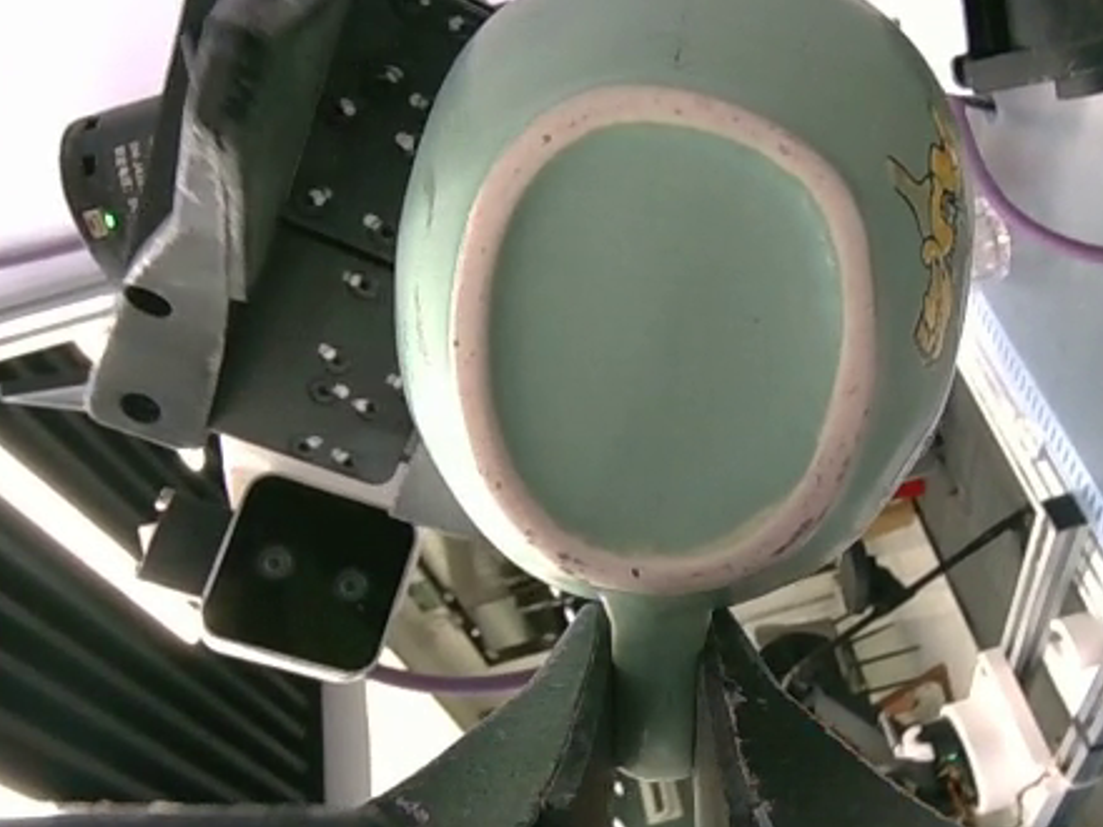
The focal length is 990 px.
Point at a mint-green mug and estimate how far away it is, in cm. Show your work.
Position in the image: (680, 264)
Edge pixels: (486, 532), (871, 9)
Apparent span = √((871 - 486)² + (532 - 9)²) = 649 px
Physical span ≈ 6.8 cm
Distance from the camera = focal length · physical span / apparent span = 990 · 6.8 / 649 = 10.4 cm
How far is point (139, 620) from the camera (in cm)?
297.9
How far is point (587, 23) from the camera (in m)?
0.095
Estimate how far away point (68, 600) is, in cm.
276.2
